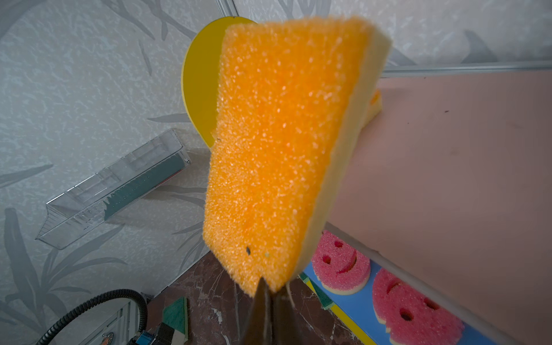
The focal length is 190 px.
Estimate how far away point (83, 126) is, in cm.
48.0
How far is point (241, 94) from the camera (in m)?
0.088
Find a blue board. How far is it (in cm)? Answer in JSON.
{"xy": [355, 304], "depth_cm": 31.8}
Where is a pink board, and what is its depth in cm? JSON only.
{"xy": [445, 195], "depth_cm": 11.8}
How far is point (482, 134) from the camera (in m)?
0.137
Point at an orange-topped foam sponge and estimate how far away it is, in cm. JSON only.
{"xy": [302, 70], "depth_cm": 6.6}
